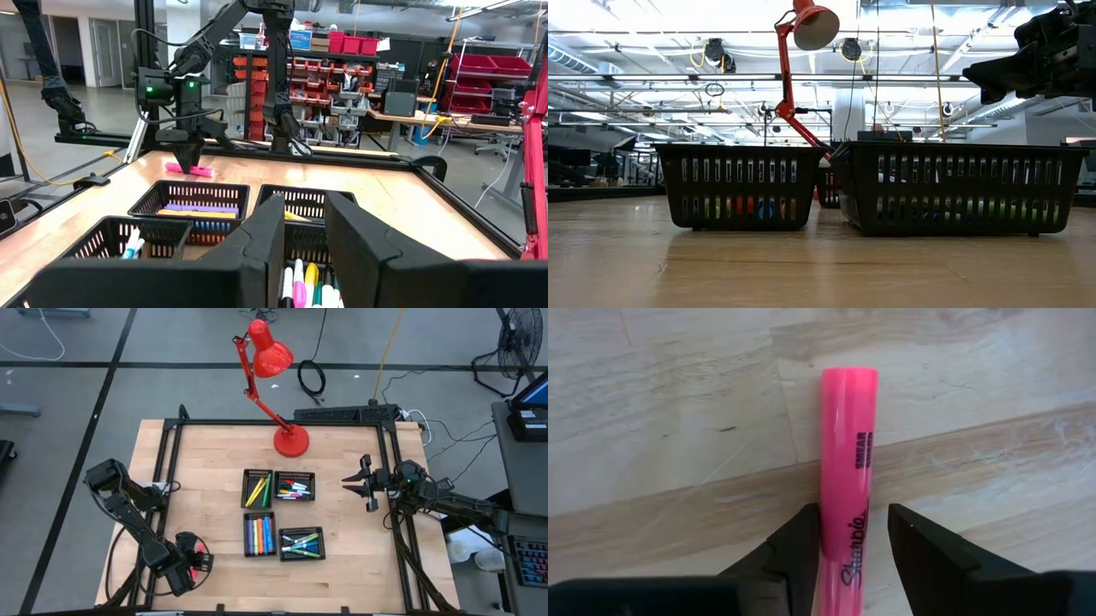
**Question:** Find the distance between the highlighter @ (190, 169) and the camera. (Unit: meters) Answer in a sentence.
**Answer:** The highlighter @ (190, 169) is at a depth of 0.623m.

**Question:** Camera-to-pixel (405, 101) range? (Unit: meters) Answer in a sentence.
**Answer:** Along the camera's viewing axis, pixel (405, 101) is 2.049m out.

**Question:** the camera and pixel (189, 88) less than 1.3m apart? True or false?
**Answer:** true

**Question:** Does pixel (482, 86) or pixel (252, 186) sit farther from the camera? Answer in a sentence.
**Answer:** Comparing how far pixel (482, 86) and pixel (252, 186) are from the camera, the farther is pixel (482, 86).

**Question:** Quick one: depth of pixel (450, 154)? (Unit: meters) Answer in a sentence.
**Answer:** Pixel (450, 154) appears at a camera distance of 3.591m.

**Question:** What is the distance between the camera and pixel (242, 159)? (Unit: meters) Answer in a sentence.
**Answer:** Seen from the camera, pixel (242, 159) lies at a depth of 0.747m.

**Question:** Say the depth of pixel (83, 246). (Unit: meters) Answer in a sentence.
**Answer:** Pixel (83, 246) lies at roughly 0.306m from the camera.

